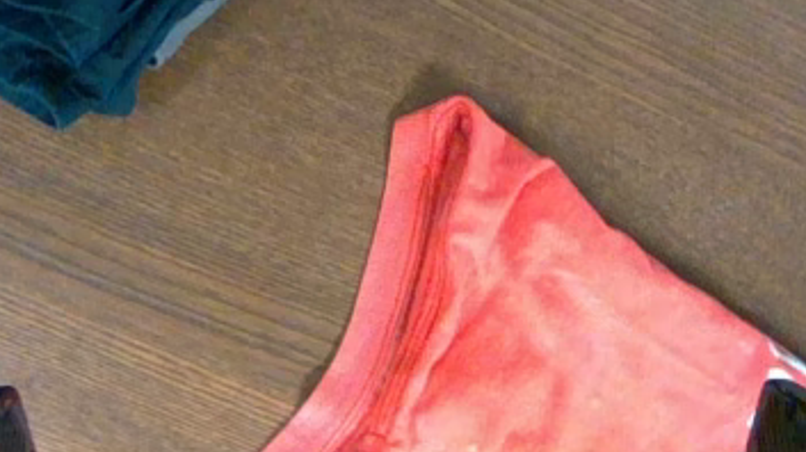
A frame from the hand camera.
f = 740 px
Operator: What's the approach distance from the fingertips to the red fabric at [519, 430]? In inches, please. Roughly is fine. Answer in JSON.
Robot: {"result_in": 6}
Operator: Is the gripper more to the left than the red fabric is? Answer in JSON.
Robot: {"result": true}
Operator: In the gripper's own coordinates, how far up or down is the red fabric from its approach axis? In inches, please. Roughly is fine. Answer in JSON. Count down as positive.
Robot: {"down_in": 6}
